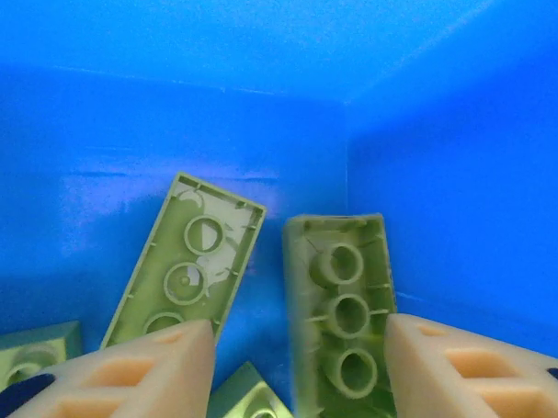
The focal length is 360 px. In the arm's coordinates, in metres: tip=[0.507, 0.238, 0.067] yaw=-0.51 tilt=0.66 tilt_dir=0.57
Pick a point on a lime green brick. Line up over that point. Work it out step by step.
Lime green brick: at (244, 397)
Going straight down, the gripper lands at: (261, 309)
Offset right in the picture: about -0.010 m
Offset up in the picture: about -0.023 m
Picture right, in the arm's axes = (cos(yaw), sin(yaw)) = (cos(-0.51), sin(-0.51)) = (0.873, -0.488)
Picture up, in the arm's axes = (-sin(yaw), cos(yaw)) = (0.488, 0.873)
Move = offset right * picture right + offset up * picture up = -0.010 * (0.873, -0.488) + (-0.023) * (0.488, 0.873) = (-0.020, -0.015) m
Target = tip + move = (0.507, 0.238) + (-0.020, -0.015) = (0.487, 0.223) m
Length of the move = sqrt((-0.020)^2 + (-0.015)^2) = 0.025 m
Already lined up (within 0.02 m)? 0.025 >= 0.02, so no
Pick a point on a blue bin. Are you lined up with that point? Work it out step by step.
Blue bin: at (197, 73)
Going straight down, the gripper lands at: (261, 309)
Offset right in the picture: about -0.025 m
Offset up in the picture: about 0.080 m
Picture right, in the arm's axes = (cos(yaw), sin(yaw)) = (cos(-0.51), sin(-0.51)) = (0.873, -0.488)
Picture up, in the arm's axes = (-sin(yaw), cos(yaw)) = (0.488, 0.873)
Move = offset right * picture right + offset up * picture up = -0.025 * (0.873, -0.488) + 0.080 * (0.488, 0.873) = (0.017, 0.082) m
Target = tip + move = (0.507, 0.238) + (0.017, 0.082) = (0.524, 0.320) m
Length of the move = sqrt(0.017^2 + 0.082^2) = 0.084 m
Lined up (within 0.02 m)? 0.084 >= 0.02, so no
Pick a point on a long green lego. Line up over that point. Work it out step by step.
Long green lego: at (187, 276)
Going straight down, the gripper lands at: (261, 309)
Offset right in the picture: about -0.027 m
Offset up in the picture: about 0.014 m
Picture right, in the arm's axes = (cos(yaw), sin(yaw)) = (cos(-0.51), sin(-0.51)) = (0.873, -0.488)
Picture up, in the arm's axes = (-sin(yaw), cos(yaw)) = (0.488, 0.873)
Move = offset right * picture right + offset up * picture up = -0.027 * (0.873, -0.488) + 0.014 * (0.488, 0.873) = (-0.017, 0.025) m
Target = tip + move = (0.507, 0.238) + (-0.017, 0.025) = (0.490, 0.263) m
Length of the move = sqrt((-0.017)^2 + 0.025^2) = 0.030 m
Already lined up (within 0.02 m)? 0.030 >= 0.02, so no
